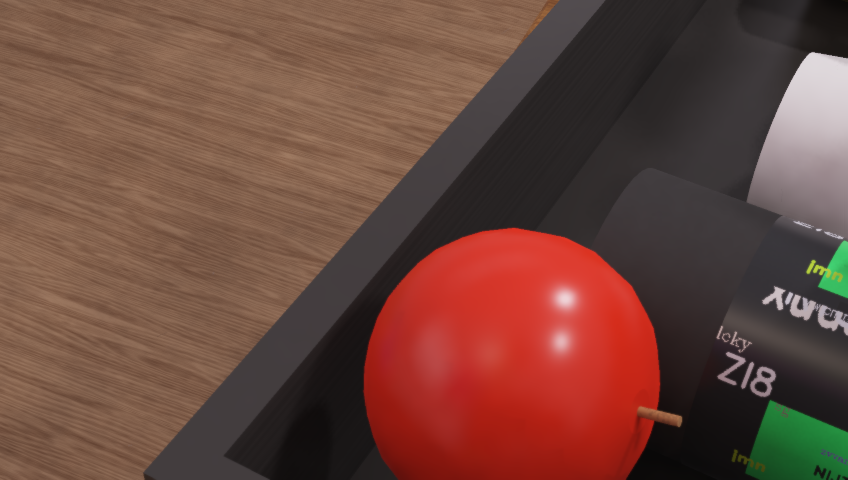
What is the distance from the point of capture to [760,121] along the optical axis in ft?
1.69

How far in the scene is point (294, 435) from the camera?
34.6 cm

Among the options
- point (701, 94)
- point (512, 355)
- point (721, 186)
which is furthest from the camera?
point (701, 94)

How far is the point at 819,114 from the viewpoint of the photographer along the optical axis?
1.338 ft

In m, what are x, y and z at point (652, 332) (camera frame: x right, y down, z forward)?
(0.055, 0.022, 0.328)

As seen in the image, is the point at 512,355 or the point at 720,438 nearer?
the point at 512,355

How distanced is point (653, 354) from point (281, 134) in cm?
132.7

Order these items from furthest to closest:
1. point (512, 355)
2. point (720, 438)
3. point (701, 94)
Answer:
1. point (701, 94)
2. point (720, 438)
3. point (512, 355)

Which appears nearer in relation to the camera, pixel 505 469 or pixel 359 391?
pixel 505 469

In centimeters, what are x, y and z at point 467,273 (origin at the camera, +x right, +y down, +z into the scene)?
(1.0, 0.8, 31.2)

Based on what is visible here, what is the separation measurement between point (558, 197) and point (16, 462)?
3.057 ft

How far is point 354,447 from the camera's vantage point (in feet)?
1.28

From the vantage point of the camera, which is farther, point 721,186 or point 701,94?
point 701,94

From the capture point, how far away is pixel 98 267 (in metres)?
1.46

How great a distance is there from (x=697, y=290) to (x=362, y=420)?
4.04 inches

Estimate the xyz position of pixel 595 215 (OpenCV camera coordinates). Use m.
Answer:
(0.061, -0.009, 0.477)

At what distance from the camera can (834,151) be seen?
40.3 cm

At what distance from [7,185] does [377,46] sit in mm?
499

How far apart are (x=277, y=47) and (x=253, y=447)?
1.46 m

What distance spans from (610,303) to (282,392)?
83mm

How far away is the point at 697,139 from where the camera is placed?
507 mm

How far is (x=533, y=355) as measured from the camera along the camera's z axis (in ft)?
0.98

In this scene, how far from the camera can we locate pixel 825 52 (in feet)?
1.79
